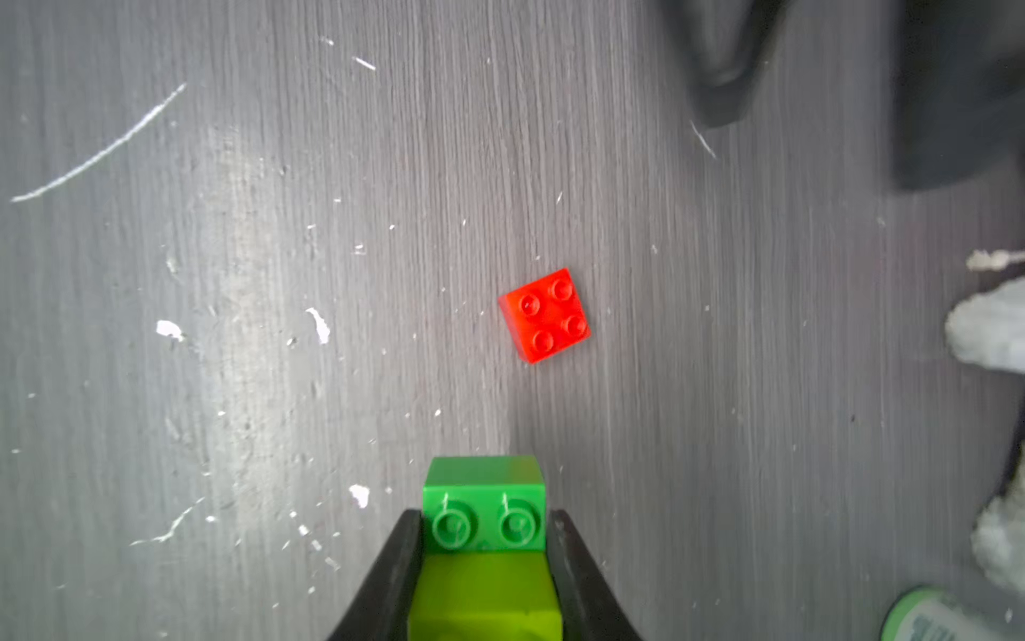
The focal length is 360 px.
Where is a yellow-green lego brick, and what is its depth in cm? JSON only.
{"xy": [486, 595], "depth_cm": 7.8}
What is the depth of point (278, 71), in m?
0.159
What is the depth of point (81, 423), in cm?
15.0
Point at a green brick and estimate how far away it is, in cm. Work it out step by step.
Location: (482, 492)
Edges: (422, 506), (545, 503)
Apparent span = √((545 − 422)² + (506 − 503)²) = 123 px
Actual span ≈ 3.1 cm
Distance = focal length × actual span / apparent span = 360 × 3.1 / 123 = 9.1 cm
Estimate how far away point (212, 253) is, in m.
0.156
